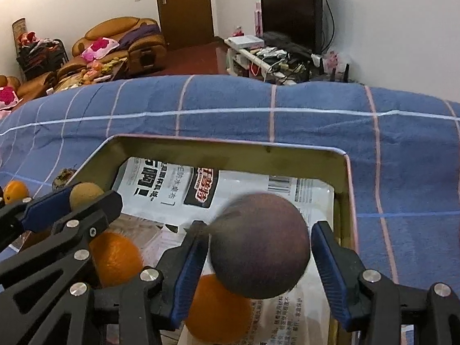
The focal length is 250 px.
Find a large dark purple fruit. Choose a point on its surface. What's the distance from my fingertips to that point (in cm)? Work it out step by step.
Where the fingertips would meet: at (259, 231), depth ≈ 12.9 cm
Large dark purple fruit: at (260, 239), depth ≈ 8.7 cm
Forward = object depth − fingertip depth = 8.7 − 12.9 = -4.2 cm
Right of the fingertips ≈ 0.0 cm
Down from the fingertips ≈ -0.9 cm
Distance = √(forward² + right² + down²) = √((-4.2)² + 0.0² + (-0.9)²) = 4.3 cm
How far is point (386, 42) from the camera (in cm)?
100.2
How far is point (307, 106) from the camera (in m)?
0.211
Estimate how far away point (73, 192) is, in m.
0.129
